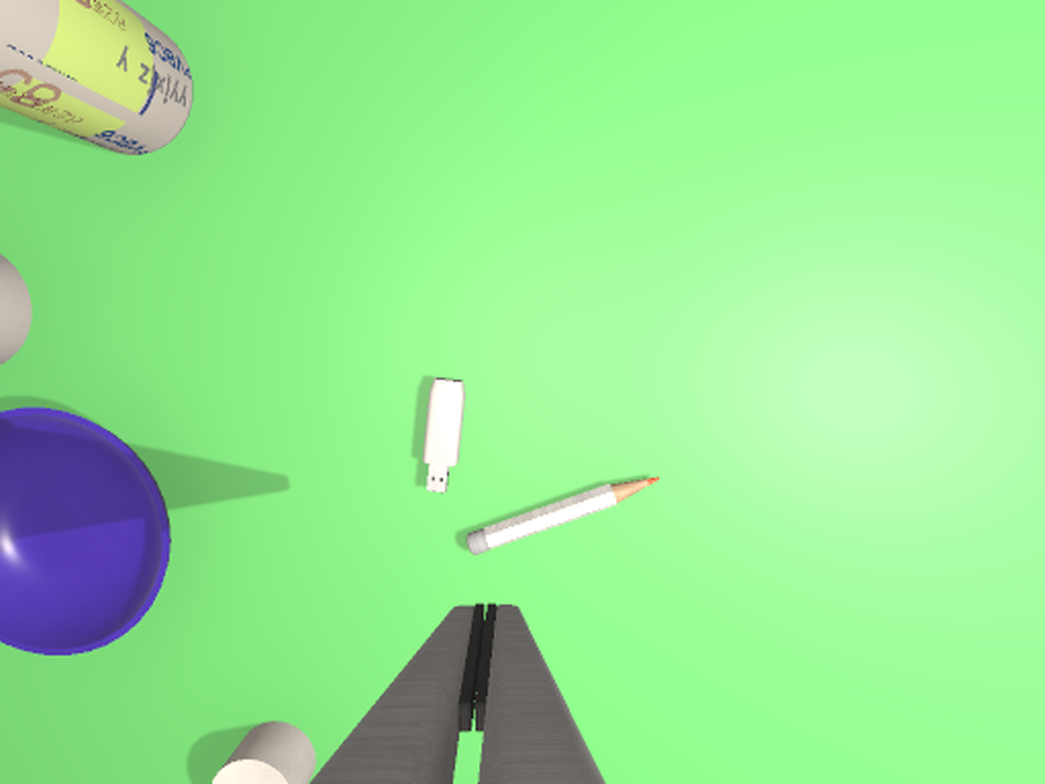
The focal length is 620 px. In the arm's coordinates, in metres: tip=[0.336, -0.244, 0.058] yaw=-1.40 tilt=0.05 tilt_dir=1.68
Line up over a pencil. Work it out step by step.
Pencil: at (554, 515)
Going straight down, the gripper lands at: (514, 487)
Offset right in the picture ≈ 0.017 m
Offset up in the picture ≈ -0.010 m
Picture right, in the arm's axes = (cos(yaw), sin(yaw)) = (cos(-1.40), sin(-1.40)) = (0.170, -0.985)
Picture up, in the arm's axes = (-sin(yaw), cos(yaw)) = (0.985, 0.170)
Move = offset right × picture right + offset up × picture up = 0.017 × (0.170, -0.985) + (-0.010) × (0.985, 0.170) = (-0.007, -0.018) m
Goal = tip + move = (0.336, -0.244) + (-0.007, -0.018) = (0.329, -0.262) m
Length of the move = √((-0.007)² + (-0.018)²) = 0.019 m
Already lined up (within 0.02 m)? 0.019 < 0.02, so yes
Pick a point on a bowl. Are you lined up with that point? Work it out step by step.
Bowl: at (74, 533)
Going straight down, the gripper lands at: (514, 487)
Offset right in the picture ≈ -0.198 m
Offset up in the picture ≈ -0.019 m
Picture right, in the arm's axes = (cos(yaw), sin(yaw)) = (cos(-1.40), sin(-1.40)) = (0.170, -0.985)
Picture up, in the arm's axes = (-sin(yaw), cos(yaw)) = (0.985, 0.170)
Move = offset right × picture right + offset up × picture up = -0.198 × (0.170, -0.985) + (-0.019) × (0.985, 0.170) = (-0.052, 0.192) m
Goal = tip + move = (0.336, -0.244) + (-0.052, 0.192) = (0.284, -0.052) m
Length of the move = √((-0.052)² + 0.192²) = 0.199 m
Lined up (within 0.02 m)? 0.199 ≥ 0.02, so no
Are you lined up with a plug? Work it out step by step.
Plug: at (443, 429)
Going straight down, the gripper lands at: (514, 487)
Offset right in the picture ≈ -0.029 m
Offset up in the picture ≈ 0.027 m
Picture right, in the arm's axes = (cos(yaw), sin(yaw)) = (cos(-1.40), sin(-1.40)) = (0.170, -0.985)
Picture up, in the arm's axes = (-sin(yaw), cos(yaw)) = (0.985, 0.170)
Move = offset right × picture right + offset up × picture up = -0.029 × (0.170, -0.985) + 0.027 × (0.985, 0.170) = (0.022, 0.033) m
Goal = tip + move = (0.336, -0.244) + (0.022, 0.033) = (0.358, -0.211) m
Length of the move = √(0.022² + 0.033²) = 0.040 m
Lined up (within 0.02 m)? 0.040 ≥ 0.02, so no
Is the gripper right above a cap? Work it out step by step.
Cap: at (270, 756)
Going straight down, the gripper lands at: (514, 487)
Offset right in the picture ≈ -0.106 m
Offset up in the picture ≈ -0.111 m
Picture right, in the arm's axes = (cos(yaw), sin(yaw)) = (cos(-1.40), sin(-1.40)) = (0.170, -0.985)
Picture up, in the arm's axes = (-sin(yaw), cos(yaw)) = (0.985, 0.170)
Move = offset right × picture right + offset up × picture up = -0.106 × (0.170, -0.985) + (-0.111) × (0.985, 0.170) = (-0.127, 0.086) m
Goal = tip + move = (0.336, -0.244) + (-0.127, 0.086) = (0.209, -0.158) m
Length of the move = √((-0.127)² + 0.086²) = 0.153 m
Lined up (within 0.02 m)? 0.153 ≥ 0.02, so no
